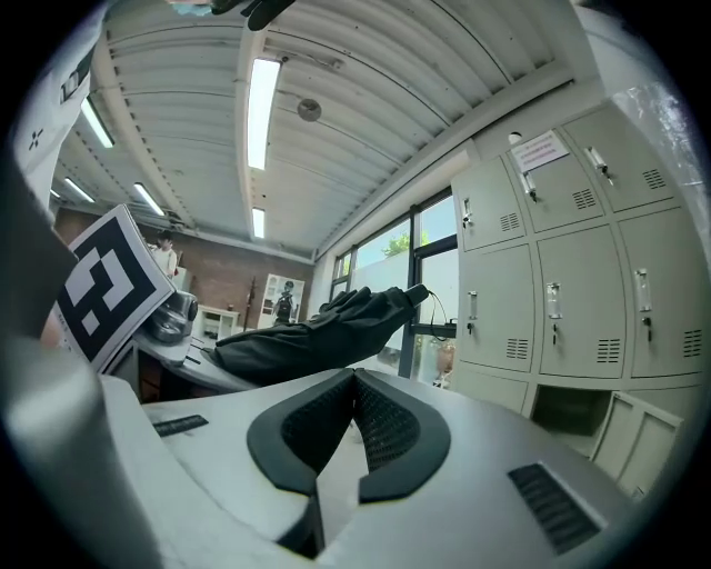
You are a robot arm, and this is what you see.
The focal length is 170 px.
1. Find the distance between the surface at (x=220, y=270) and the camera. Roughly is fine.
It's roughly 10 ft from the lens.
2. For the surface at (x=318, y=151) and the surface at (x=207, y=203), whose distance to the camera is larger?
The more distant is the surface at (x=207, y=203).
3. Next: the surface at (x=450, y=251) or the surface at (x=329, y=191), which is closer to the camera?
Should be the surface at (x=450, y=251).
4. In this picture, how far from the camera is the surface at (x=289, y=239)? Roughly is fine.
Roughly 10 ft from the viewpoint.
